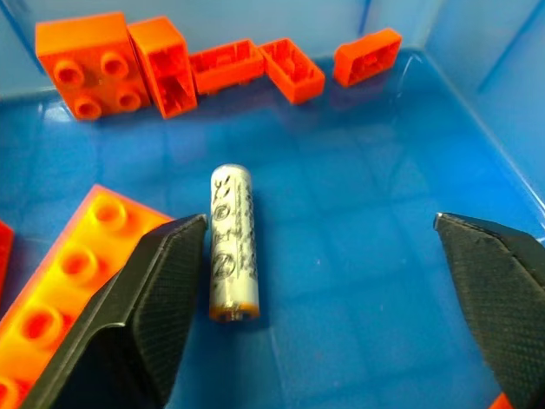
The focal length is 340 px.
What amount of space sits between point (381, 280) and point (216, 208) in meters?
0.057

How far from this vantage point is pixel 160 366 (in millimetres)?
67

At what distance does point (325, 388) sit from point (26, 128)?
148 millimetres

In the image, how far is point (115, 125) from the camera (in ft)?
0.463

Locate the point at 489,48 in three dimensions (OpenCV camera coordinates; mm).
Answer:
(88, -63, 138)

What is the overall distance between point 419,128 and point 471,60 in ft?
0.118

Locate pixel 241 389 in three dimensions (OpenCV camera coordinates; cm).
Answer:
(-0.8, 4.9, 9.1)

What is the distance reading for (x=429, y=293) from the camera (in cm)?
10.8

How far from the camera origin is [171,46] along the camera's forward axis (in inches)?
4.81

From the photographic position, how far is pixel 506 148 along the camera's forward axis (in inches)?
5.38

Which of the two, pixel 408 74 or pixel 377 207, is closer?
pixel 377 207

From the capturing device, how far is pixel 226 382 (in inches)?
3.62

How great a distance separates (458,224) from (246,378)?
0.231 feet

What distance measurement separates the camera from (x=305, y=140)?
143mm

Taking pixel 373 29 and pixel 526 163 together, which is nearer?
pixel 526 163

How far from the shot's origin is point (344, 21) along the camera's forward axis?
0.161 meters

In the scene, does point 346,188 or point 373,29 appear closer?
point 346,188

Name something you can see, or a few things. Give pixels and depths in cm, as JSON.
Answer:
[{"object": "long orange brick", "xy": [55, 307], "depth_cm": 8.2}]
